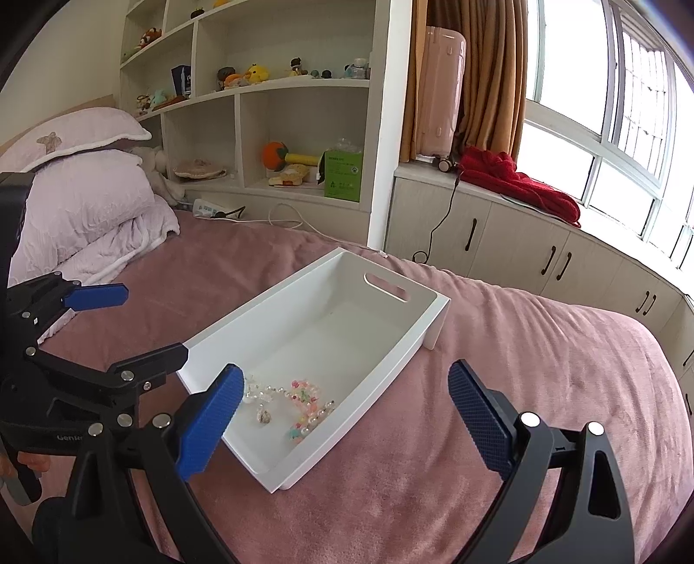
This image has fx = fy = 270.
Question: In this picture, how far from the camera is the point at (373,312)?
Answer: 42.1cm

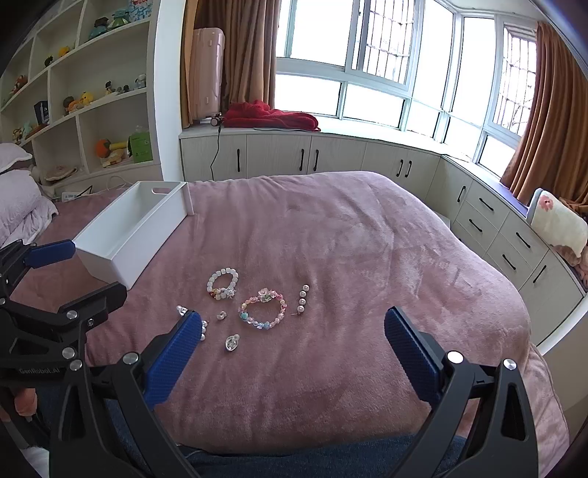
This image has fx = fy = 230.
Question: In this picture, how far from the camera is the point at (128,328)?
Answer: 29.6cm

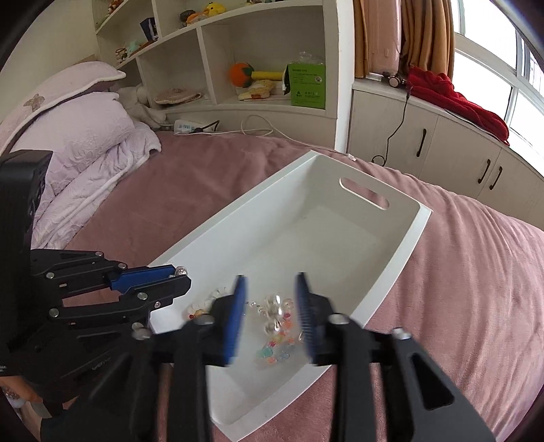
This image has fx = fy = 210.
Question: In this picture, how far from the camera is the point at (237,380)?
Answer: 19.1cm

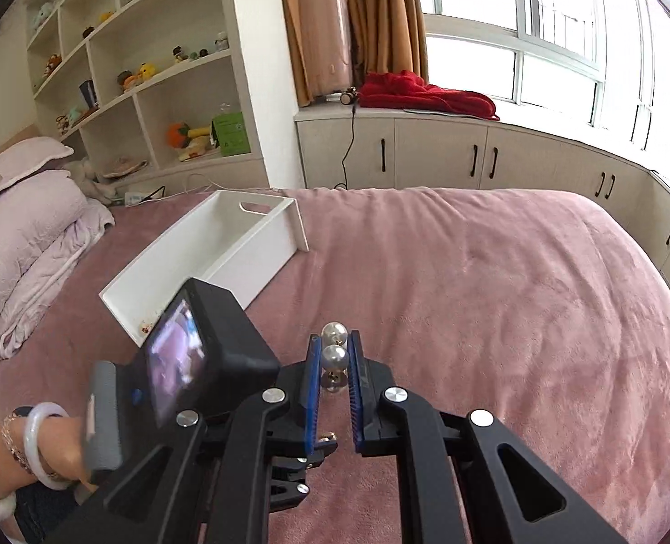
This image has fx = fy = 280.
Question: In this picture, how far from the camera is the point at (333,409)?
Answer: 27.0cm

